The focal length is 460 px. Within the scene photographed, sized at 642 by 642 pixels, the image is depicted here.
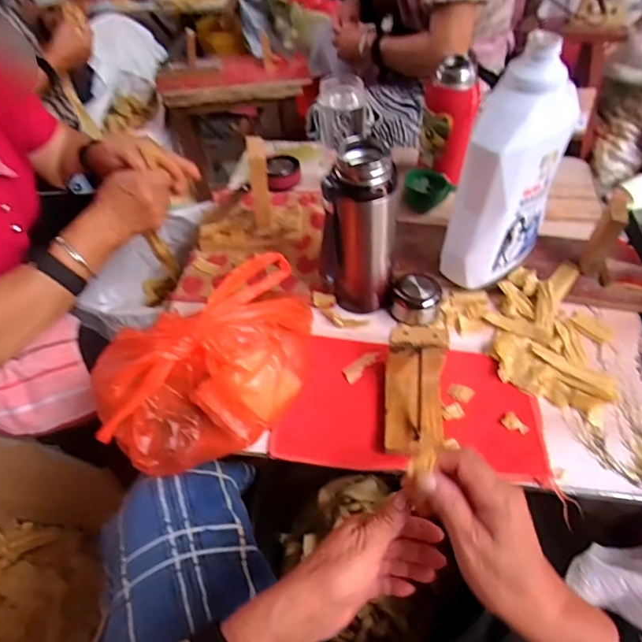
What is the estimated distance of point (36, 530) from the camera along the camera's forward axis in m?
0.825

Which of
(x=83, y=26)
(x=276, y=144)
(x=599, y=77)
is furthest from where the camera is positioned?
(x=599, y=77)

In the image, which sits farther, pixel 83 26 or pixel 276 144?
pixel 83 26

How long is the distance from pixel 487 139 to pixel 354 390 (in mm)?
290

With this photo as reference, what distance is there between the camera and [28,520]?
82.8cm

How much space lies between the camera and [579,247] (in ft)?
1.912

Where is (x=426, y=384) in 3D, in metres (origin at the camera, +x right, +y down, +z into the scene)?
(0.116, 0.069, 0.488)

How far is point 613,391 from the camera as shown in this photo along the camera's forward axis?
1.602 feet

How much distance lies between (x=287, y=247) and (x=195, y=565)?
0.415 m

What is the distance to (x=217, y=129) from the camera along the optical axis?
1.711 m

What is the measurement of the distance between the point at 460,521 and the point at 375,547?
72mm

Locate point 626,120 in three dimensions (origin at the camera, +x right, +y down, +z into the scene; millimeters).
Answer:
(867, -567, 1265)

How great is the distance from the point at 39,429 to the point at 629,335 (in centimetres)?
74.4

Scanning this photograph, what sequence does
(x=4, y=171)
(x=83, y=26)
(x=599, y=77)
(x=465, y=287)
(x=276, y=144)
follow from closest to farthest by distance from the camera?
(x=465, y=287) < (x=4, y=171) < (x=276, y=144) < (x=83, y=26) < (x=599, y=77)

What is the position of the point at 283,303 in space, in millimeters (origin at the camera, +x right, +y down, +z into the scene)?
(-40, -18, 506)

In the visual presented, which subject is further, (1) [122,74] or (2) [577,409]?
(1) [122,74]

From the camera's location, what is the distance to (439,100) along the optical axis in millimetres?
621

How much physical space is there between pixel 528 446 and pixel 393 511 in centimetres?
18.5

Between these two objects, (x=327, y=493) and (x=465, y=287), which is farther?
(x=327, y=493)

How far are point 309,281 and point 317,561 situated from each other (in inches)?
14.68

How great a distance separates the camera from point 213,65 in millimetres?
1116

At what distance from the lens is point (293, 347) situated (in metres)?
0.520

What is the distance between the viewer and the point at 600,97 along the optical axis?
1.313 metres
